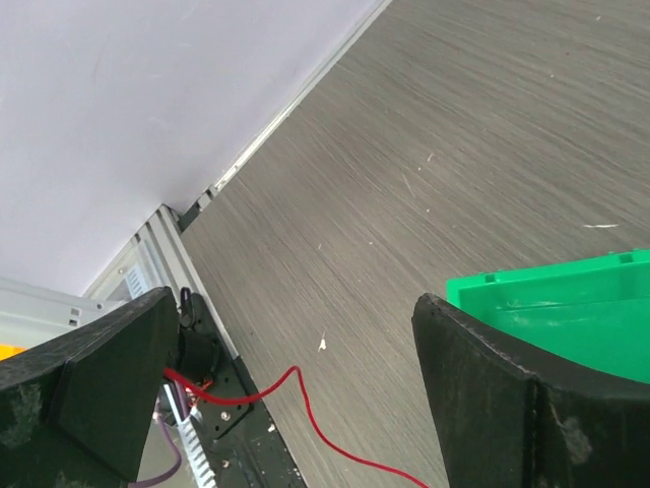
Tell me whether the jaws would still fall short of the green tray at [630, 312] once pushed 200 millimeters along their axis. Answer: No
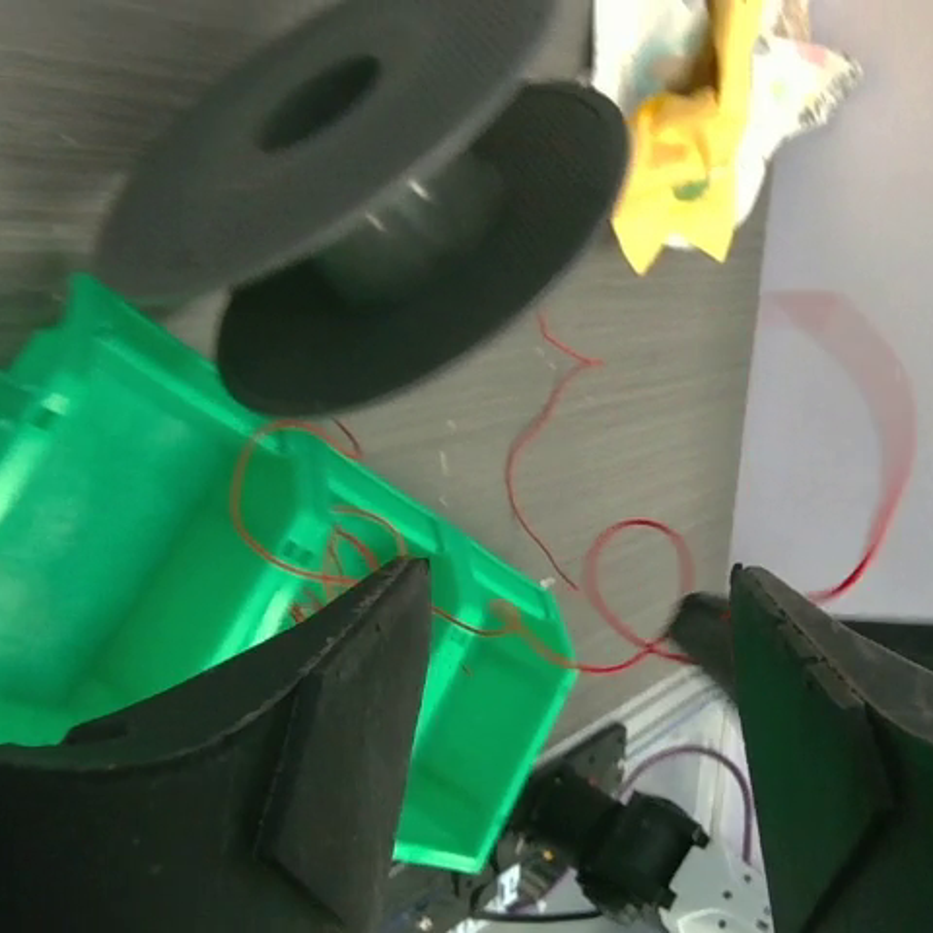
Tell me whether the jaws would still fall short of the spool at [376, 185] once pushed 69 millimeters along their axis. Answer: Yes
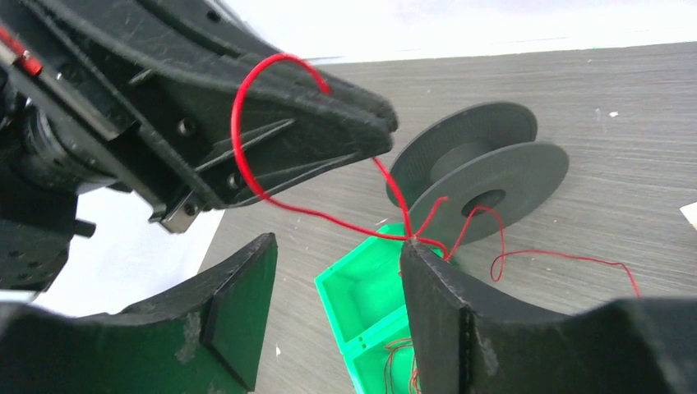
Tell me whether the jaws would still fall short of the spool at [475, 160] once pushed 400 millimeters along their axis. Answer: No
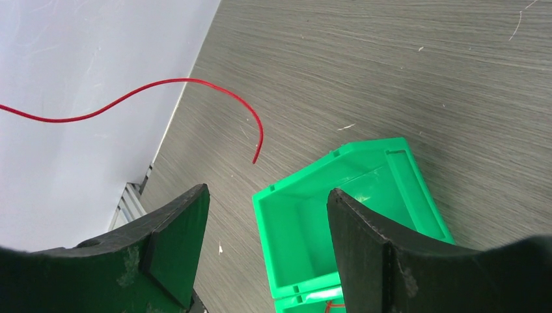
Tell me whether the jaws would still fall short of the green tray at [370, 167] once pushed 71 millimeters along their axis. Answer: Yes
